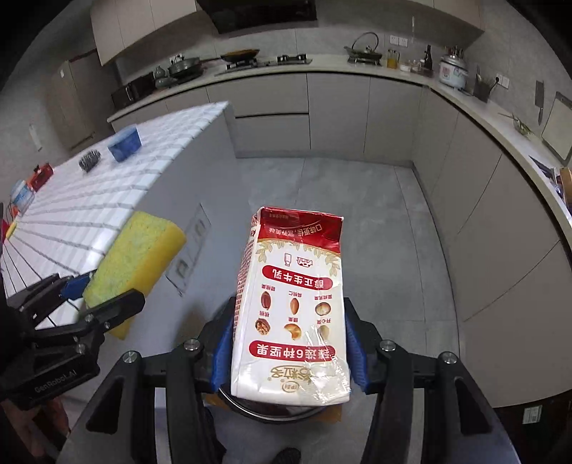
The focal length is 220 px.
**Question:** If you measured straight from the surface at column 424, row 351 to the surface at column 321, row 210 with a ruler, what would you get?
**Answer:** approx. 1.05 meters

**Question:** If you measured straight from the surface at column 330, row 151 to the surface at column 263, row 142 with a ruler, what would you get?
**Answer:** approx. 0.57 meters

**Question:** If you measured straight from the surface at column 345, row 249 to the surface at column 294, row 112 with a ruler, what would you get?
**Answer:** approx. 1.10 meters

**Question:** the camera and the surface at column 330, row 151 more than 2 meters apart? Write 1 for yes and 0 for no.
**Answer:** 0

**Question:** Which has the larger distance to the camera, the surface at column 321, row 210 or the surface at column 345, row 249?
**Answer:** the surface at column 321, row 210

**Question:** From where this photo was taken, how far away is the surface at column 284, row 158?
**Answer:** approx. 1.84 meters

**Question:** Tell me how far into the scene the surface at column 294, row 112 sits, measured from the camera.
**Answer:** approx. 1.45 meters

**Question:** Looking at this photo, would you say the surface at column 424, row 351 is nearer to the camera than the surface at column 263, row 142? Write 1 for yes and 0 for no.
**Answer:** 1

